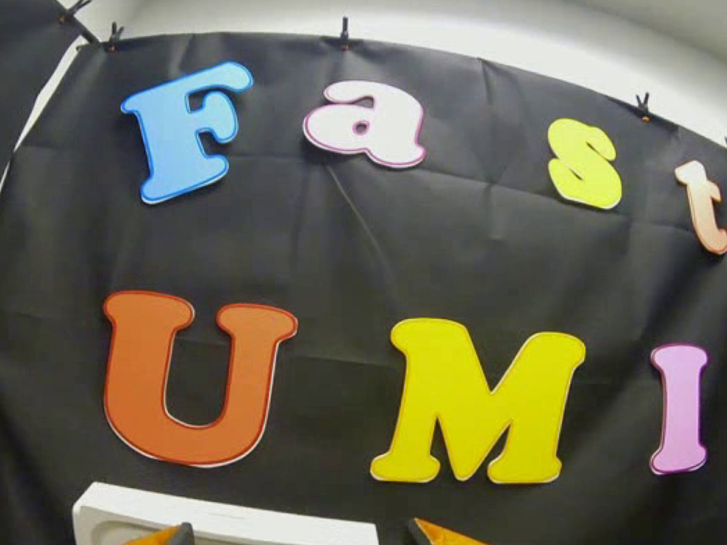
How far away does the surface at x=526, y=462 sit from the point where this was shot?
About 611 mm
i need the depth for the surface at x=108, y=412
About 550 mm
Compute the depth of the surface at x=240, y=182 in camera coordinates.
About 709 mm
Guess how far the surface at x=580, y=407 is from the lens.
About 654 mm
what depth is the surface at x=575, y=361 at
About 668 mm
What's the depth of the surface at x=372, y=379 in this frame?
About 632 mm
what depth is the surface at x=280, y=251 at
About 677 mm
